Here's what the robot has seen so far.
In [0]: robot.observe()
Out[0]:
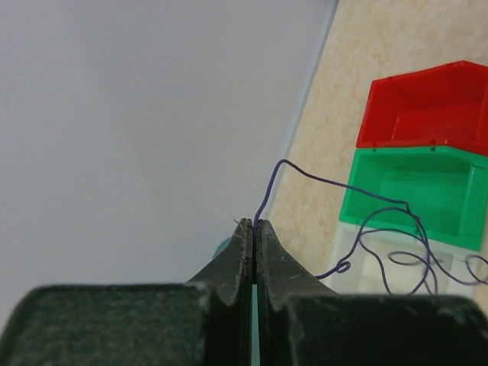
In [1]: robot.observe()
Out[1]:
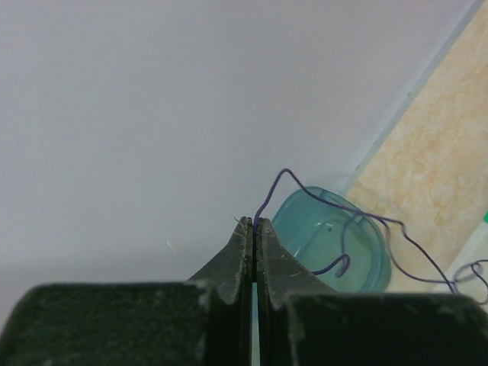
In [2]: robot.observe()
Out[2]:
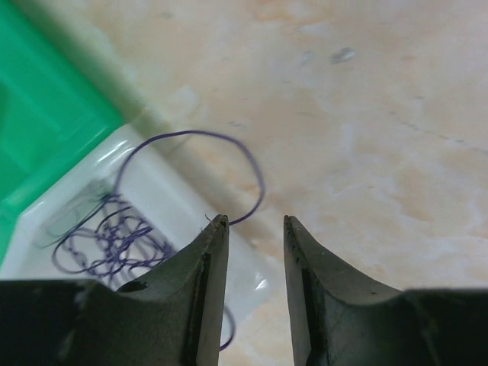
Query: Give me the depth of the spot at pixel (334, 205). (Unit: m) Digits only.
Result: 0.176
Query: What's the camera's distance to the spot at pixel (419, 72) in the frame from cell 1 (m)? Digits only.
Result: 0.585
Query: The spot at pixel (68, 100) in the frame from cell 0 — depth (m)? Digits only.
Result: 0.550
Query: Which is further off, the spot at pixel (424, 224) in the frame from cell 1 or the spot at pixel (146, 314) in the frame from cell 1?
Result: spot at pixel (424, 224) in the frame from cell 1
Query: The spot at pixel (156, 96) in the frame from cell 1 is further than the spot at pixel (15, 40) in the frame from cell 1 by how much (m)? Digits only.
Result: 0.082
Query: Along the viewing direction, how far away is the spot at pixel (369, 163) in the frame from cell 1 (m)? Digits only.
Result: 0.611
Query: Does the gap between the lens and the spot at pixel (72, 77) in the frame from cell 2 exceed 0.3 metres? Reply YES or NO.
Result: NO
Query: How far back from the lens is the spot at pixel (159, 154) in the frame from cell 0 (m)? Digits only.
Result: 0.643
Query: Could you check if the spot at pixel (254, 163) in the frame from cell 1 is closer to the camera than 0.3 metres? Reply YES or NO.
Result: NO
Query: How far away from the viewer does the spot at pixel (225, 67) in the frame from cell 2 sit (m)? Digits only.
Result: 0.160
